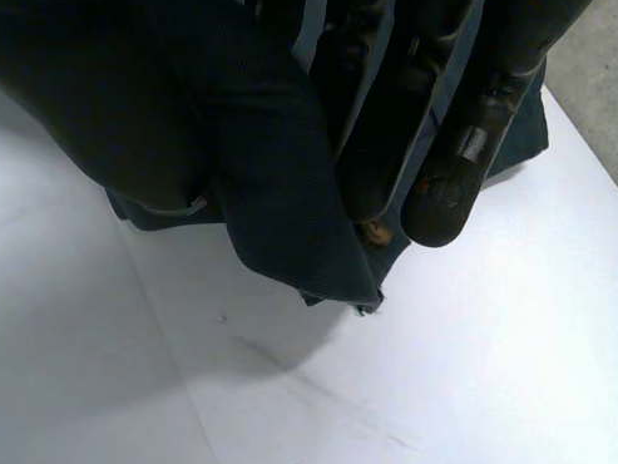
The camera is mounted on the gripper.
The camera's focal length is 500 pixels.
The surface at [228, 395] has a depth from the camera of 6.0 inches.
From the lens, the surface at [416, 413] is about 7.7 inches away.
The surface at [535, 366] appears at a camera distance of 10.4 inches.
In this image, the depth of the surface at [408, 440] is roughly 7.4 inches.
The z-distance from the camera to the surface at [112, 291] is 5.7 inches.
